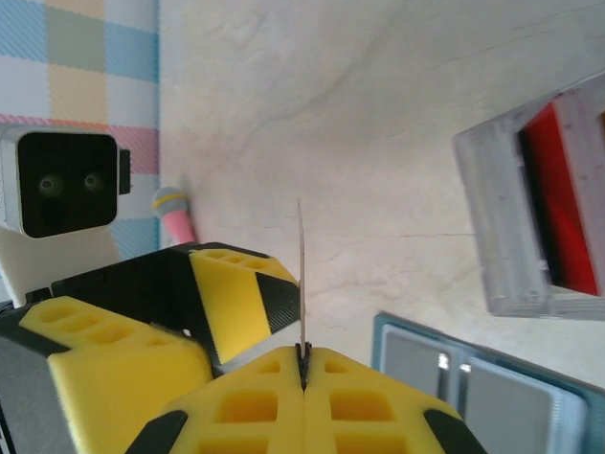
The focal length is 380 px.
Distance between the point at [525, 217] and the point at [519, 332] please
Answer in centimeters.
about 9.2 centimetres
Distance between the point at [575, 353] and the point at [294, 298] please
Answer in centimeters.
about 17.6 centimetres
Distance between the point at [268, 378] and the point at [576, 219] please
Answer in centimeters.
about 15.9 centimetres
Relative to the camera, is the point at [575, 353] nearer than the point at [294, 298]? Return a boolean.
false
